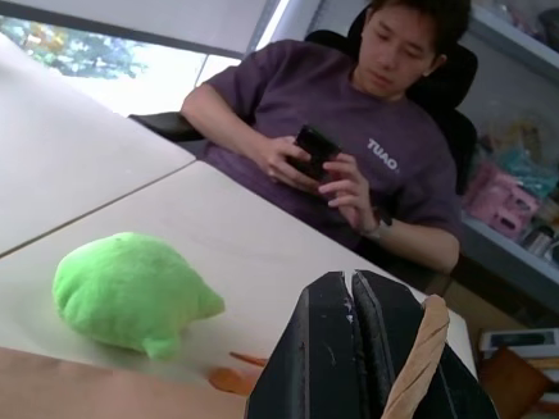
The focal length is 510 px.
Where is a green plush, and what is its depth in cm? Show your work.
Pixel: (125, 288)
Opposite edges: (82, 246), (179, 347)
Size in pixels = √((179 - 82)² + (347 - 246)²) = 140 px
Actual size ≈ 8.6 cm
Depth = focal length · actual size / size in pixels = 510 · 8.6 / 140 = 31.3 cm
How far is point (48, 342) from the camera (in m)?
0.285
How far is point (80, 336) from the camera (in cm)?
30.2
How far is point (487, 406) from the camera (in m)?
0.063
